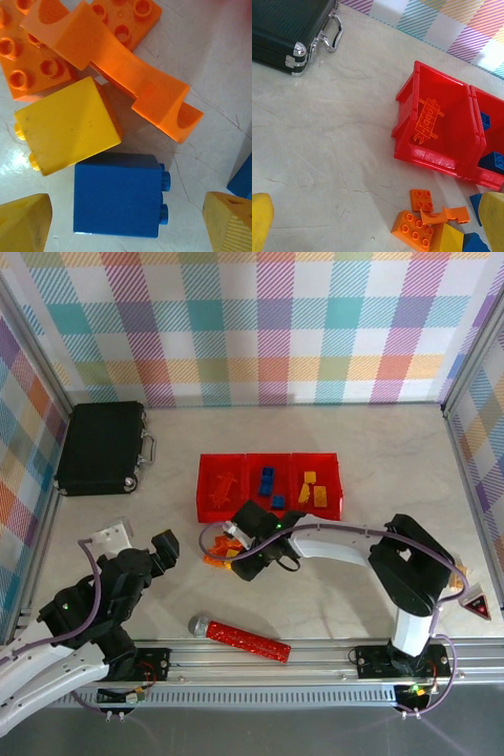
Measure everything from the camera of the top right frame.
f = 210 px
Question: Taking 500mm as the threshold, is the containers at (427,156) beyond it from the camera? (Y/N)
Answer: N

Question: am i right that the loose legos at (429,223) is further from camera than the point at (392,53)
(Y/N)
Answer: N

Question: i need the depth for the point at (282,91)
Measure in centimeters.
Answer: 32.8cm

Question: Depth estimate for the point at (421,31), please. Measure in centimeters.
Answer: 60.2cm

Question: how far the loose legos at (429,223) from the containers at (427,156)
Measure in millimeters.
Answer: 96mm

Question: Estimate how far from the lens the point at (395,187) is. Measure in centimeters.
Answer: 31.3cm

